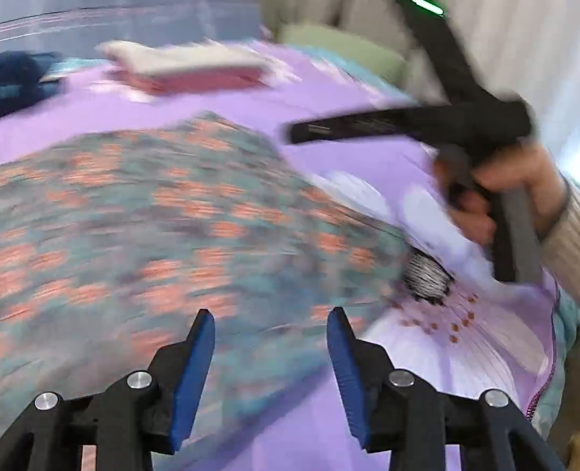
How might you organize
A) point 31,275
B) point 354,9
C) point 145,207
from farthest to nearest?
1. point 354,9
2. point 145,207
3. point 31,275

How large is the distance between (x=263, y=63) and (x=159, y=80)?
17.9 cm

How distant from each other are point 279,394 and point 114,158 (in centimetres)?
24.0

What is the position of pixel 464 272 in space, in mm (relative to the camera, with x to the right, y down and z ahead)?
(159, 33, 268)

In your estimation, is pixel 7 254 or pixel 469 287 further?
pixel 469 287

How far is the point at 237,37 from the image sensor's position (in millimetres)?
1075

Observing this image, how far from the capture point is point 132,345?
0.454ft

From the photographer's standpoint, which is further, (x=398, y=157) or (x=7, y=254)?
(x=398, y=157)

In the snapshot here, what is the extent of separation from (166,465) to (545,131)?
1265mm

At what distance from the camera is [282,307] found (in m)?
0.182

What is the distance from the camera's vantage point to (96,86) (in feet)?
1.404

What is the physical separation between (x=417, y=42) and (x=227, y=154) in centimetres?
19.5

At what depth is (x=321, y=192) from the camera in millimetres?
286

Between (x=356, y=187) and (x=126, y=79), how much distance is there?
1.410 ft

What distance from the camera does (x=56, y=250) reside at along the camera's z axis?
176 mm

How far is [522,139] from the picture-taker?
0.475 feet

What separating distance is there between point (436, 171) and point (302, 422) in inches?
6.85

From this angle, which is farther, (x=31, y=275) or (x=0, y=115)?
(x=0, y=115)

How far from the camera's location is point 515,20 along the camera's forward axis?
0.754 meters

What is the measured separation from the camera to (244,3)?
42.53 inches

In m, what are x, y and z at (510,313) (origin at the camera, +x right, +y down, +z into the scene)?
(0.197, 0.069, 0.239)

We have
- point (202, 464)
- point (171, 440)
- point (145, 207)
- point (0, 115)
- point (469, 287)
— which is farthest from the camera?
point (0, 115)

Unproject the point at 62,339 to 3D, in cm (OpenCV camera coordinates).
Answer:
(-11.3, 5.3, 13.0)
